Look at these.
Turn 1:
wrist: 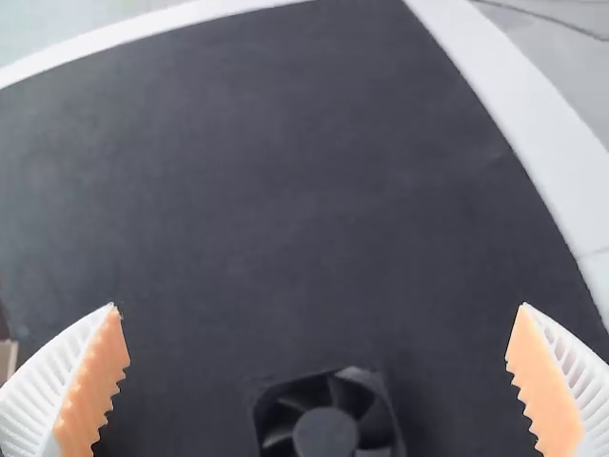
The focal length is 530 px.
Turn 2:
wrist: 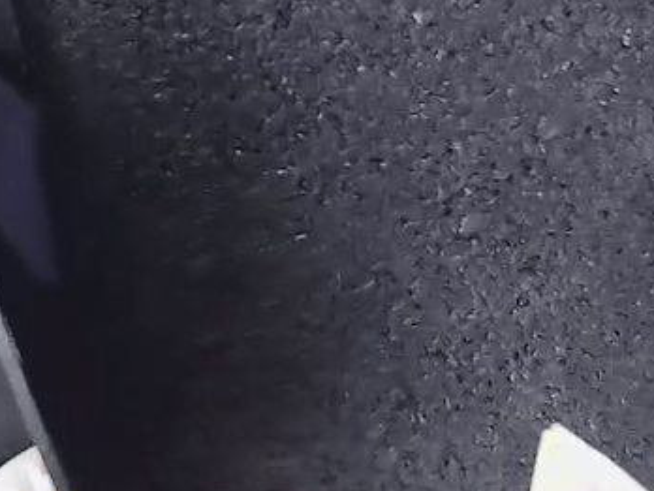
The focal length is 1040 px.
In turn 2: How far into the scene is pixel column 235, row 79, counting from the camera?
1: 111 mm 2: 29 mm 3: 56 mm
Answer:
1: 111 mm
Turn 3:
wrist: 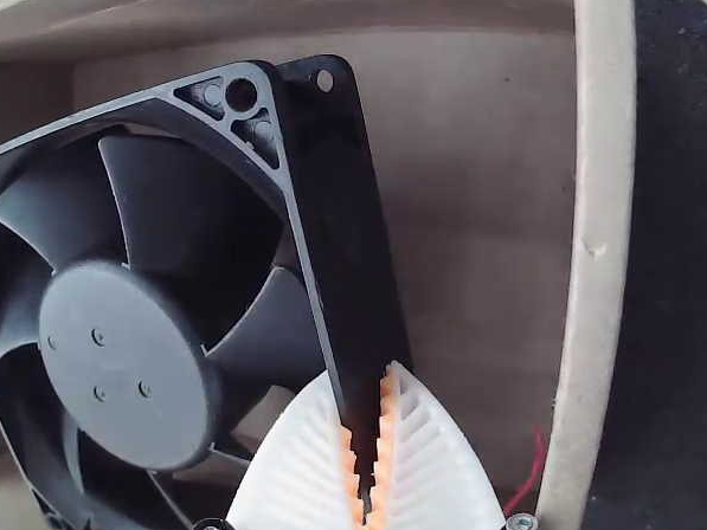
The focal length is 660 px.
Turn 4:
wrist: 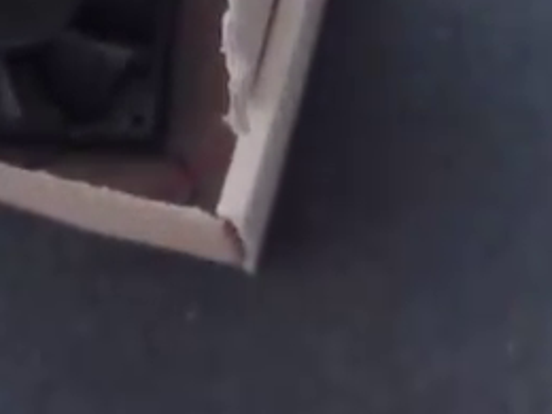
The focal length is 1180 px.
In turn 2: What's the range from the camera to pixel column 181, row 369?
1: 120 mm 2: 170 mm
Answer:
1: 120 mm
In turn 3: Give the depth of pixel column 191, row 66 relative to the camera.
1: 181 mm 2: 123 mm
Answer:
1: 181 mm
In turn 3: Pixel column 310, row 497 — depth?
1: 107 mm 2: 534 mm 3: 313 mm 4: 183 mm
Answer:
1: 107 mm
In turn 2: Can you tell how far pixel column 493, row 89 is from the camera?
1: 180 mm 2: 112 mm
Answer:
2: 112 mm
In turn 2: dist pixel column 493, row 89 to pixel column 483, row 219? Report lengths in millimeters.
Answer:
15 mm
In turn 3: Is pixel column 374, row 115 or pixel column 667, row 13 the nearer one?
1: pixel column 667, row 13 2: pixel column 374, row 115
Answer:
1: pixel column 667, row 13
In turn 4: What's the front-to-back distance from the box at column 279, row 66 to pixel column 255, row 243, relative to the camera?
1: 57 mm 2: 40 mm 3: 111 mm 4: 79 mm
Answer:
1: 57 mm
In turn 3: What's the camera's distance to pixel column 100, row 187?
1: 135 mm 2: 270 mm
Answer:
1: 135 mm
